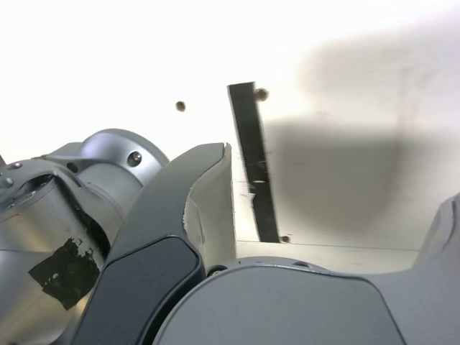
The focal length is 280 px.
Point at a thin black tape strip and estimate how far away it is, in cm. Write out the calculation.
Pixel: (254, 158)
Edges: (243, 165), (266, 161)
Apparent size = sqrt((266 - 243)^2 + (165 - 161)^2) = 23 px
Physical size ≈ 1.9 cm
Distance from the camera = focal length * physical size / apparent size = 280 * 1.9 / 23 = 23.1 cm
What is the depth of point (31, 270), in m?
0.160
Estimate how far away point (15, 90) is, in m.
0.257
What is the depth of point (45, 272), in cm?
16.6
